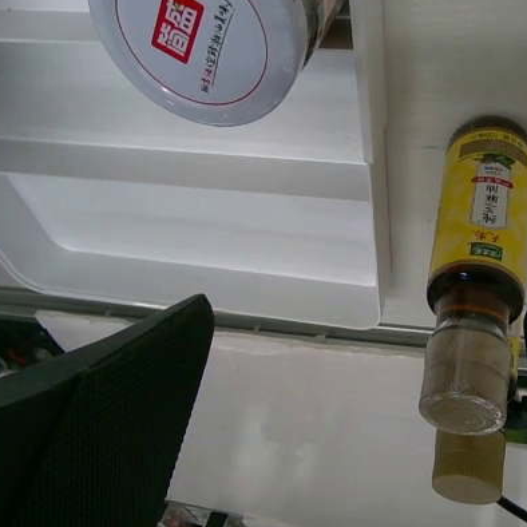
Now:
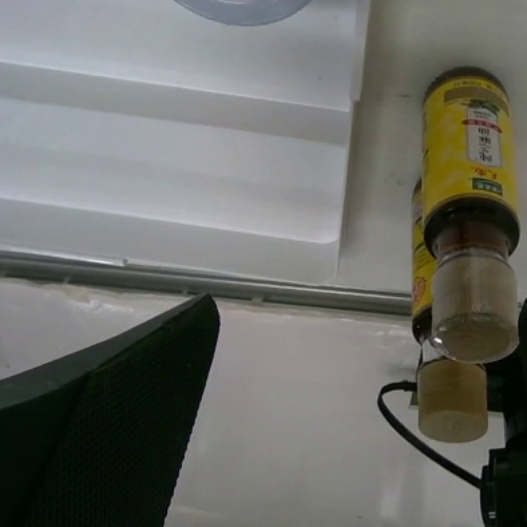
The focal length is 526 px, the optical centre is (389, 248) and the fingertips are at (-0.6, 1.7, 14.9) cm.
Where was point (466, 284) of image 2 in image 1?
[449, 359]
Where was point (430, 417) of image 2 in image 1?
[443, 480]
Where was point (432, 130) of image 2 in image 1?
[447, 186]
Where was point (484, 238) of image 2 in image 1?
[482, 305]
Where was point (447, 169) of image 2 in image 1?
[451, 231]
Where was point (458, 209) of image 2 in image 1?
[455, 275]
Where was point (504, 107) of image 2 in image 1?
[522, 157]
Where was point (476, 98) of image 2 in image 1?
[490, 152]
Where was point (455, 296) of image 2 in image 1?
[437, 371]
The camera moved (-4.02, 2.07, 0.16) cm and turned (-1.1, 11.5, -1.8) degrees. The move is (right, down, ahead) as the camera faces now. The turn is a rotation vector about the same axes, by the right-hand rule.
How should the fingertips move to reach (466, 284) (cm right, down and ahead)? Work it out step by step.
Same point in image 1: (449, 359)
Lens distortion: small
Corrected for the turn = (449, 359) rotated by (1.1, -11.5, 1.8) degrees = (340, 348)
Disparity in x = 340 − 466 = -126 px
Pixels from centre = 340 − 389 = -49 px
Depth = (focal length × move right − pixels from centre × move ahead) / disparity = (526 × (-4.02) − (-49) × 0.16) / (-126) = (-2114.52 − (-7.84)) / (-126) = -2106.68 / (-126) = 16.7 cm
Right of the camera = (x − centre x) × depth / focal length = (466 − 389) × 16.7 / 526 = 2.4 cm
Down from the camera = (y − centre y) × depth / focal length = (284 − 248) × 16.7 / 526 = 1.1 cm
Offset = (right, down, depth) − fingertips = (2.4, 1.1, 16.7) − (-0.6, 1.7, 14.9) = (3.0, -0.6, 1.8) cm
Is that point where the fingertips would close? no
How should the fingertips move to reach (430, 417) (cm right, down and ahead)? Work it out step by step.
Same point in image 1: (443, 480)
Lens distortion: small
Corrected for the turn = (443, 480) rotated by (1.1, -11.5, 1.8) degrees = (330, 468)
Disparity in x = 330 − 430 = -100 px
Pixels from centre = 330 − 389 = -59 px
Depth = (focal length × move right − pixels from centre × move ahead) / disparity = (526 × (-4.02) − (-59) × 0.16) / (-100) = (-2114.52 − (-9.44)) / (-100) = -2105.08 / (-100) = 21.1 cm
Right of the camera = (x − centre x) × depth / focal length = (430 − 389) × 21.1 / 526 = 1.6 cm
Down from the camera = (y − centre y) × depth / focal length = (417 − 248) × 21.1 / 526 = 6.8 cm
Offset = (right, down, depth) − fingertips = (1.6, 6.8, 21.1) − (-0.6, 1.7, 14.9) = (2.2, 5.1, 6.2) cm
Is that point where the fingertips would close? no
